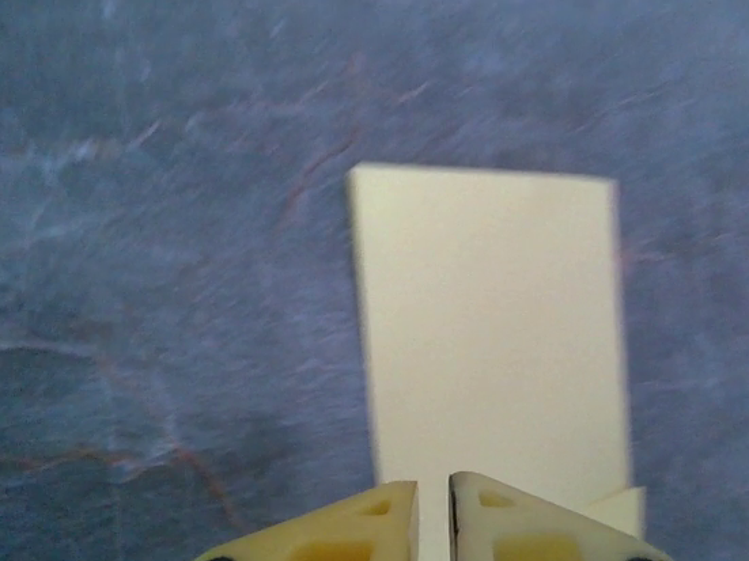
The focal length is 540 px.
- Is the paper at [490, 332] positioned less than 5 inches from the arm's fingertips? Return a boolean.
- True
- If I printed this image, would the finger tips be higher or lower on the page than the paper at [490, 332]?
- Lower
